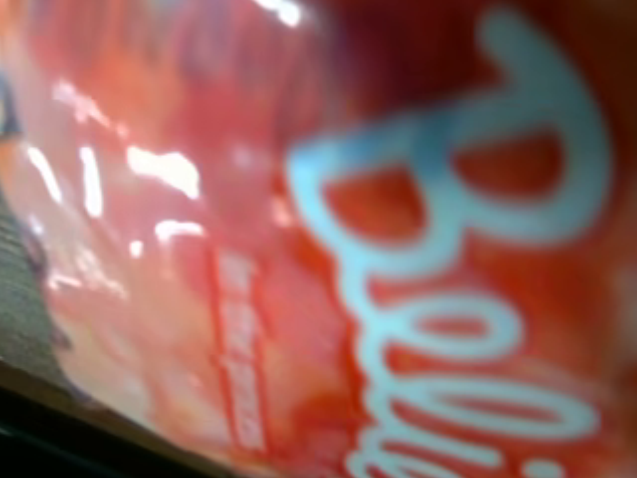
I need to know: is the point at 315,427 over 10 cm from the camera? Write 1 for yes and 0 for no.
0
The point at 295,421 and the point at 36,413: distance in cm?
8.2
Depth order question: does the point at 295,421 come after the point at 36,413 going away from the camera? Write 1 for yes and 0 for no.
0
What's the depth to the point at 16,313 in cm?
10.7
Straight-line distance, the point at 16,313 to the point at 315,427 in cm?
6.7
